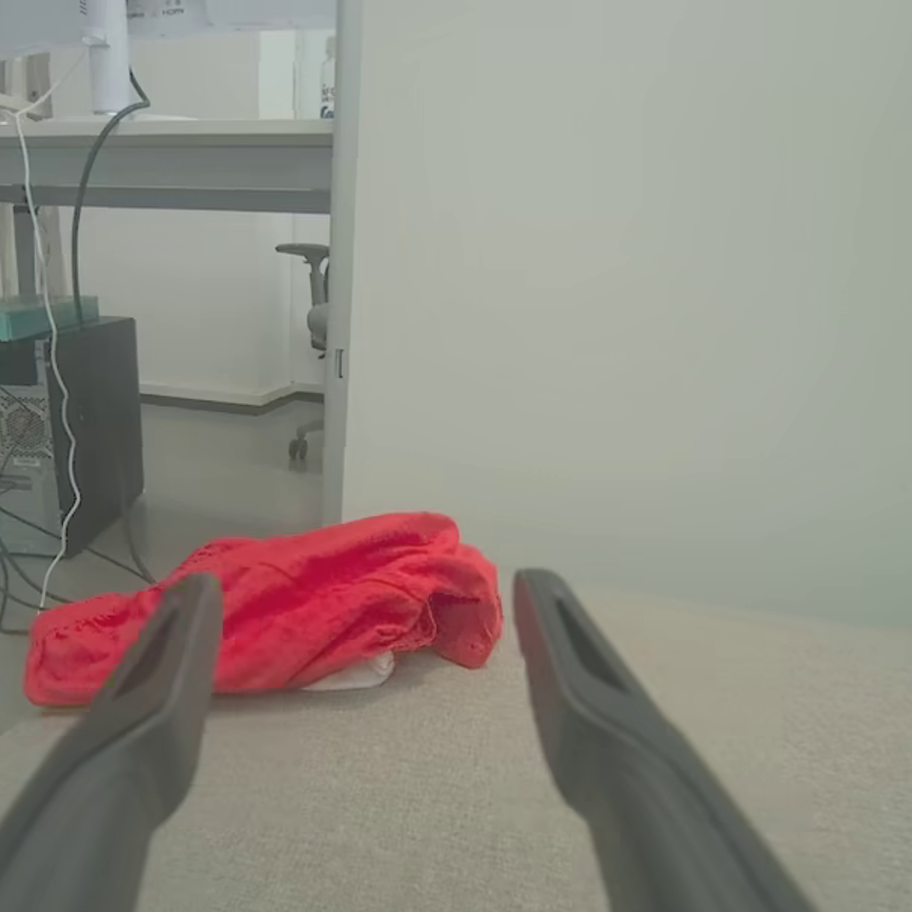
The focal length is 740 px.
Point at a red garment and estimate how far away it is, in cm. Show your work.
Pixel: (349, 592)
Endpoints: (32, 638), (495, 583)
Span in pixels = √((495 − 32)² + (638 − 583)²) = 466 px
Real span ≈ 26.8 cm
Distance = focal length × real span ÷ span in pixels = 740 × 26.8 ÷ 466 = 42.6 cm
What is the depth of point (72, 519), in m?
1.464
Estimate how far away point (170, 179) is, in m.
0.923
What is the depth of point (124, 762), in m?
0.075
